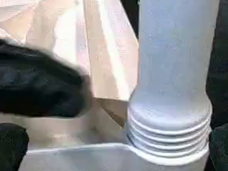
(1) Does pixel column 173, row 118 sit beyond the 130 mm mark from the camera?
1: Yes
2: No
Solution: 1
(2) How far off is pixel column 187, row 122 from whoever took this picture?
1: 192 mm
2: 1267 mm
3: 675 mm
4: 360 mm
Solution: 1
(3) How far from the camera would you say pixel column 56, row 88 is?
1: 253 mm
2: 443 mm
3: 83 mm
4: 145 mm
Solution: 4
(4) Distance, pixel column 56, row 88 to pixel column 181, row 155?
1: 202 mm
2: 108 mm
3: 31 mm
4: 57 mm
Solution: 2
(5) Please report the distance between the lens and pixel column 65, row 157.
1: 427 mm
2: 110 mm
3: 217 mm
Solution: 3
